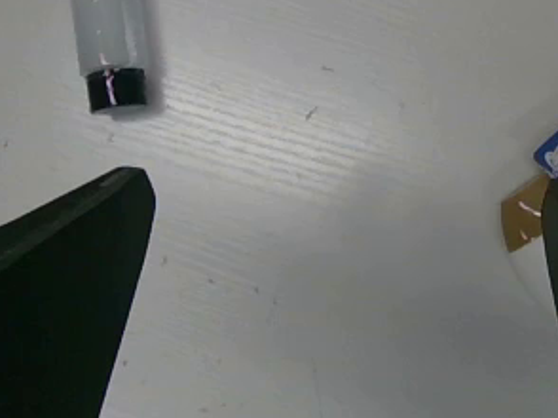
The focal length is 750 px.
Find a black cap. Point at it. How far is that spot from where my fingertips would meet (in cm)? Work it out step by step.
Where the fingertips would meet: at (341, 189), depth ≈ 14.9 cm
Black cap: at (116, 88), depth ≈ 38.2 cm
Forward = object depth − fingertip depth = 38.2 − 14.9 = 23.3 cm
Right of the fingertips ≈ -12.5 cm
Down from the fingertips ≈ -2.6 cm
Distance = √(forward² + right² + down²) = √(23.3² + (-12.5)² + (-2.6)²) = 26.6 cm
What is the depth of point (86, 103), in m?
0.405
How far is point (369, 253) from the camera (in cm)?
40.0
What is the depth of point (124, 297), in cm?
13.6
